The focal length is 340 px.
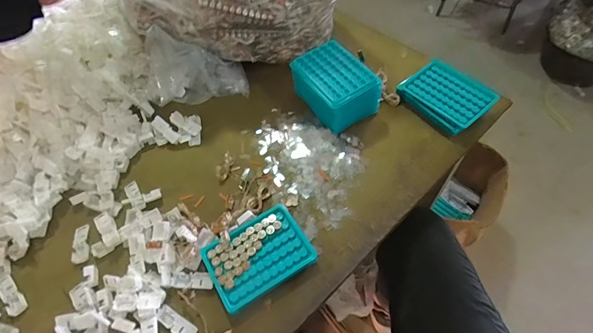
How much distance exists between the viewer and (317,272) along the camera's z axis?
457 mm

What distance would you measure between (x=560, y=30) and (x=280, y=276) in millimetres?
1651

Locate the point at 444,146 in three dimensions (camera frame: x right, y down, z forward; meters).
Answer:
(0.234, -0.032, 0.546)

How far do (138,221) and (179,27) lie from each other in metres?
0.32

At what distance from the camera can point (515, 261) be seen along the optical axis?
1.18 m

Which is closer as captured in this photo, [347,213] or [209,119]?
[347,213]

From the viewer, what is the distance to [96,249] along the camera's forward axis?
0.48 meters

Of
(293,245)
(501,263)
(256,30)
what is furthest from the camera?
(501,263)

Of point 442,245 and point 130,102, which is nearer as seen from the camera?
point 442,245

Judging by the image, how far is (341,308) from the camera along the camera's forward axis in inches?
29.73

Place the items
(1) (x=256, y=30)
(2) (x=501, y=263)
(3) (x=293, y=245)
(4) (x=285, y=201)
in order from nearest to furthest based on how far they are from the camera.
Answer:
(3) (x=293, y=245) → (4) (x=285, y=201) → (1) (x=256, y=30) → (2) (x=501, y=263)

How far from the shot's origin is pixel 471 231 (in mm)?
899

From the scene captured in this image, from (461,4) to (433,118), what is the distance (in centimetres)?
166.4

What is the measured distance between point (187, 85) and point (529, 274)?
123.7cm

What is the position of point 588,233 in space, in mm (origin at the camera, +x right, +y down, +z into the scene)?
(983, 227, 1155)

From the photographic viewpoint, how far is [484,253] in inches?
47.07

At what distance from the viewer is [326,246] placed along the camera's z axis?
47.0cm

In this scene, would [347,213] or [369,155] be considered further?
[369,155]

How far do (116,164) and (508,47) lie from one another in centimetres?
200.8

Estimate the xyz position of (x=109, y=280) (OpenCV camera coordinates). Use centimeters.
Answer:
(-24.3, 14.8, 44.7)

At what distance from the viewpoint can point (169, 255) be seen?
45.4cm

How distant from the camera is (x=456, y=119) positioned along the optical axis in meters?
0.54

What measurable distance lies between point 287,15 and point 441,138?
31.8cm
